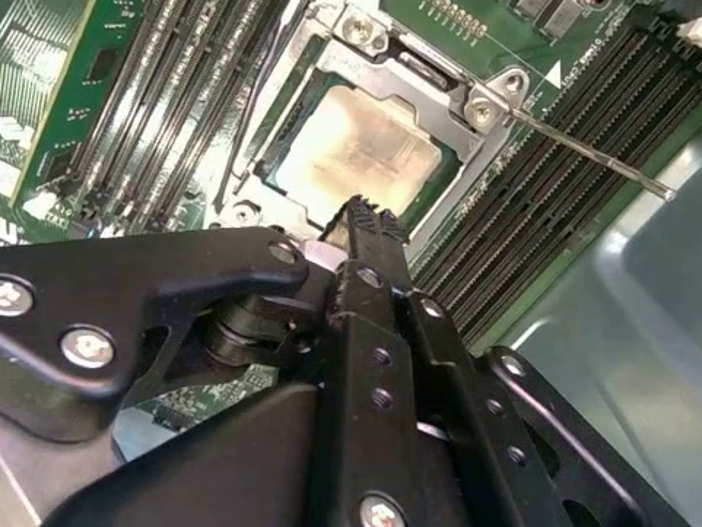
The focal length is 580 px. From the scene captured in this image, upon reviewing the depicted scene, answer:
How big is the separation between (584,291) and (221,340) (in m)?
0.149

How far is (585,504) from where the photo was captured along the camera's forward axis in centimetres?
9.9

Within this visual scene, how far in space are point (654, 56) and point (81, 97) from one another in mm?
168

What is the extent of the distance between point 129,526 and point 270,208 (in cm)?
14.6

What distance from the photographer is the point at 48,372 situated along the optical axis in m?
0.062

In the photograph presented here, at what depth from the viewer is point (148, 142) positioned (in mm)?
183

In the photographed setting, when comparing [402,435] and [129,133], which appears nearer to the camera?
[402,435]

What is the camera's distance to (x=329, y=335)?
0.325 feet

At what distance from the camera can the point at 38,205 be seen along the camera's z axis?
17.1 cm

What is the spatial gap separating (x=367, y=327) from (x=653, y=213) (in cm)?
14.8

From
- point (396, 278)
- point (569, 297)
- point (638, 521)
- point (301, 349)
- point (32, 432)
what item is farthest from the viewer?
point (569, 297)

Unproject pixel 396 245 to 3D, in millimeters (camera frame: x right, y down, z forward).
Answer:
(12, -5, 152)

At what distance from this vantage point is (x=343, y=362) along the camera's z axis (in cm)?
8.6

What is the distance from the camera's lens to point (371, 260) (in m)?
0.135

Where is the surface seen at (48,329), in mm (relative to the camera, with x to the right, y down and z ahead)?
(-36, 8, 67)

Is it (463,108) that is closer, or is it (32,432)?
(32,432)

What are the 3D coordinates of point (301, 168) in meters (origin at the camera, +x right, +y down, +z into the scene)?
(-0.016, -0.030, 0.185)

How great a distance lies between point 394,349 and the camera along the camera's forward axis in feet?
0.317

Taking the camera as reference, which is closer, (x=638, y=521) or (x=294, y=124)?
(x=638, y=521)

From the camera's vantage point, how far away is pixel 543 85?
0.184 metres

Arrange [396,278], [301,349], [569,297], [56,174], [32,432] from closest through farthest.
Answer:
[32,432] < [301,349] < [396,278] < [56,174] < [569,297]

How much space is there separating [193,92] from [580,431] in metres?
0.141

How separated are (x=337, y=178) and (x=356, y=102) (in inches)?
0.98
